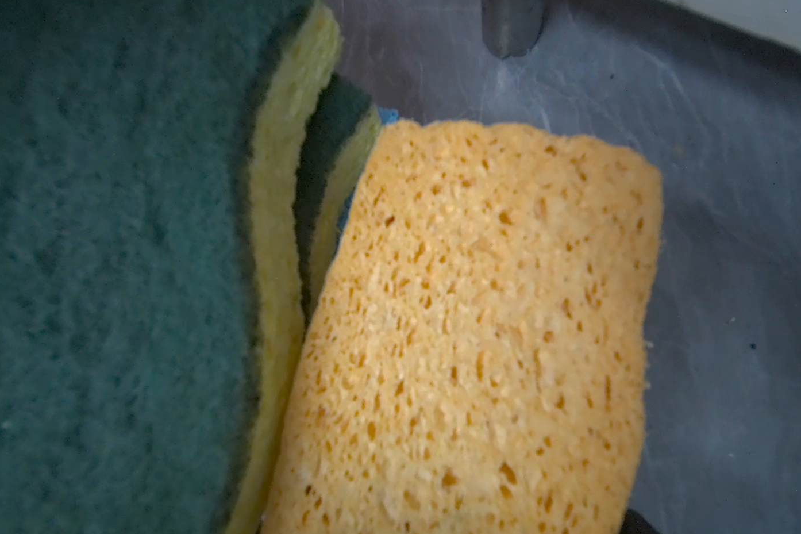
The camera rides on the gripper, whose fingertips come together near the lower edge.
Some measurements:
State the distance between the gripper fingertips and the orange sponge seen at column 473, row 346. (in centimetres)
4.8 centimetres
